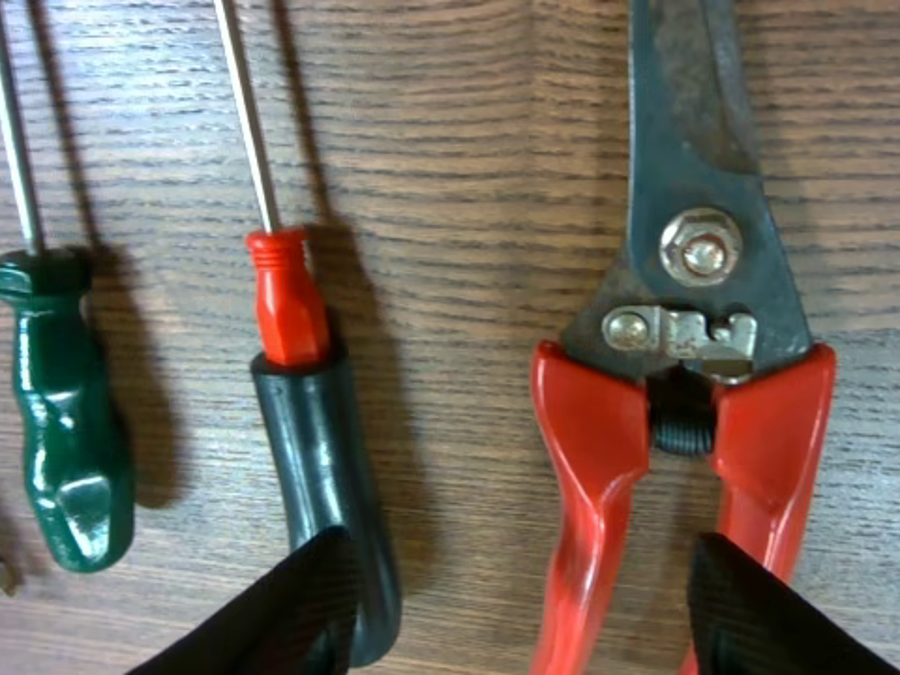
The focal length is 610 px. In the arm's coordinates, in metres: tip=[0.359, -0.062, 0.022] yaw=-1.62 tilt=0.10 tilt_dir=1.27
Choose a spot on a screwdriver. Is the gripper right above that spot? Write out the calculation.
Screwdriver: at (38, 278)
Going straight down, the gripper lands at: (539, 439)
Error right in the picture ≈ -0.093 m
Error up in the picture ≈ 0.033 m
Picture right, in the arm's axes = (cos(yaw), sin(yaw)) = (cos(-1.62), sin(-1.62)) = (-0.049, -0.999)
Picture up, in the arm's axes = (-sin(yaw), cos(yaw)) = (0.999, -0.049)
Move = error right × picture right + error up × picture up = -0.093 × (-0.049, -0.999) + 0.033 × (0.999, -0.049) = (0.038, 0.091) m
Goal = tip + move = (0.359, -0.062) + (0.038, 0.091) = (0.397, 0.029) m
Distance to move = √(0.038² + 0.091²) = 0.099 m
Lined up (within 0.02 m)? 0.099 ≥ 0.02, so no
